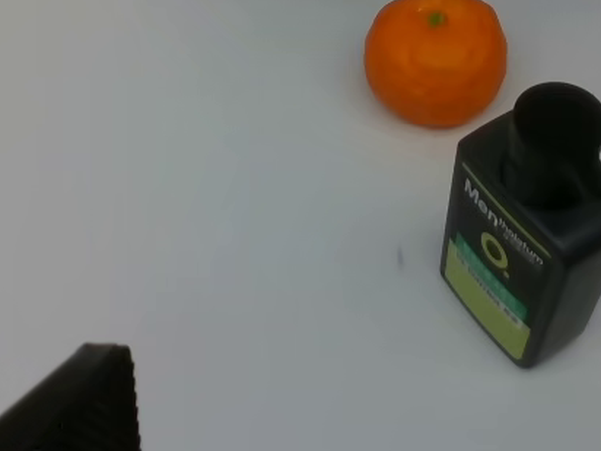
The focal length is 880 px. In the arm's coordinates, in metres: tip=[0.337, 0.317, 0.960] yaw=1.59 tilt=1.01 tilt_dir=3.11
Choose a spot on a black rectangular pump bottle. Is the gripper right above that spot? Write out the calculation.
Black rectangular pump bottle: pixel (539, 219)
Going straight down, the gripper lands: below the image
Offset right in the image ~ 0.076 m
Offset up in the image ~ 0.113 m
Image right, in the arm's axes = (cos(yaw), sin(yaw)) = (cos(1.59), sin(1.59)) = (-0.019, 1.000)
Image up, in the arm's axes = (-sin(yaw), cos(yaw)) = (-1.000, -0.019)
Move = offset right * image right + offset up * image up = 0.076 * (-0.019, 1.000) + 0.113 * (-1.000, -0.019) = (-0.114, 0.074) m
Goal = tip + move = (0.337, 0.317) + (-0.114, 0.074) = (0.223, 0.391) m
Distance to move = sqrt((-0.114)**2 + 0.074**2) = 0.136 m
Lined up (within 0.02 m)? 0.136 >= 0.02, so no
